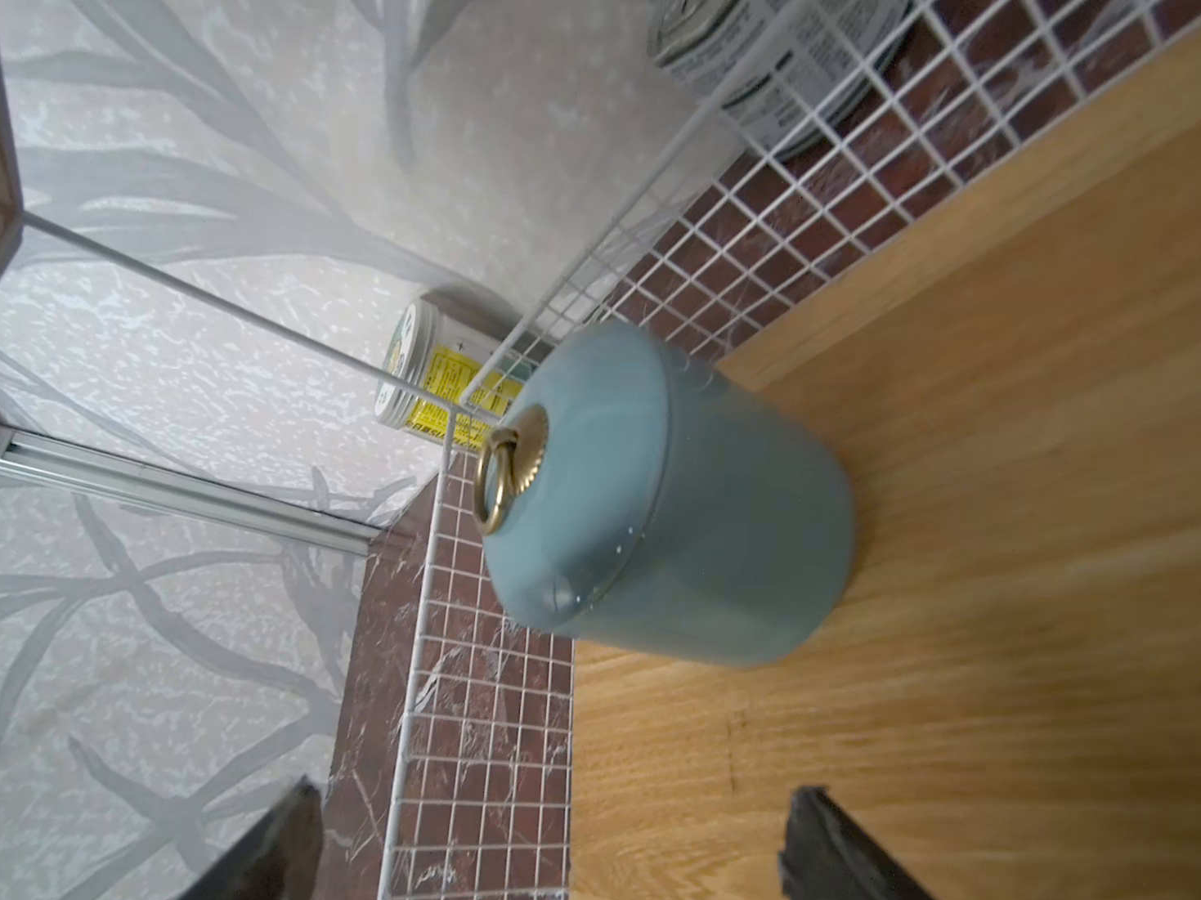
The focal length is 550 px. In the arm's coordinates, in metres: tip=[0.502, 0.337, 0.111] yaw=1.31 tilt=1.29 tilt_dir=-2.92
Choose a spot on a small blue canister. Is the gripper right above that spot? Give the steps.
Small blue canister: pixel (662, 505)
Spot straight below the gripper: (850, 827)
Offset right in the picture ≈ 0.019 m, after correcting for the viewing angle (in raw pixels, the point is left of the landing spot)
Offset up in the picture ≈ 0.052 m
Picture right, in the arm's axes = (cos(yaw), sin(yaw)) = (cos(1.31), sin(1.31)) = (0.258, 0.966)
Picture up, in the arm's axes = (-sin(yaw), cos(yaw)) = (-0.966, 0.258)
Move = offset right · picture right + offset up · picture up = 0.019 · (0.258, 0.966) + 0.052 · (-0.966, 0.258) = (-0.045, 0.032) m
Target = tip + move = (0.502, 0.337) + (-0.045, 0.032) = (0.457, 0.369) m
Distance to move = √((-0.045)² + 0.032²) = 0.055 m
Lined up (within 0.02 m)? 0.055 ≥ 0.02, so no
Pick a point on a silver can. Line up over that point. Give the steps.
Silver can: pixel (701, 32)
Spot straight below the gripper: (850, 827)
Offset right in the picture ≈ 0.046 m, after correcting for the viewing angle (in raw pixels, the point is left of the landing spot)
Offset up in the picture ≈ 0.221 m
Picture right, in the arm's axes = (cos(yaw), sin(yaw)) = (cos(1.31), sin(1.31)) = (0.258, 0.966)
Picture up, in the arm's axes = (-sin(yaw), cos(yaw)) = (-0.966, 0.258)
Move = offset right · picture right + offset up · picture up = 0.046 · (0.258, 0.966) + 0.221 · (-0.966, 0.258) = (-0.202, 0.101) m
Target = tip + move = (0.502, 0.337) + (-0.202, 0.101) = (0.300, 0.438) m
Distance to move = √((-0.202)² + 0.101²) = 0.226 m
Already lined up (within 0.02 m)? 0.226 ≥ 0.02, so no
